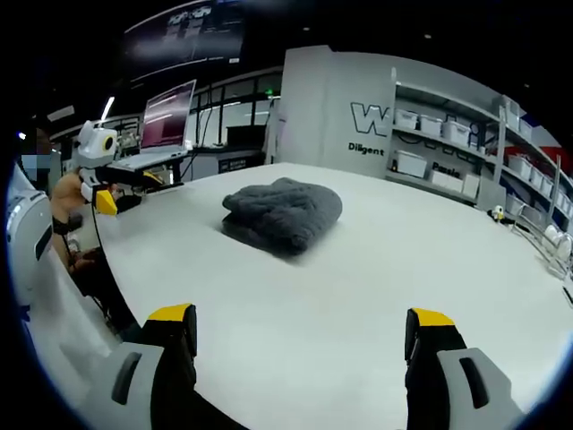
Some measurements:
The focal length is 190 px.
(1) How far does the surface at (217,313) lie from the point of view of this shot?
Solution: 17.2 centimetres
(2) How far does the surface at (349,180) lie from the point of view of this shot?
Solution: 89.0 centimetres
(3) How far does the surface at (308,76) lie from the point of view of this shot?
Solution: 231.4 centimetres
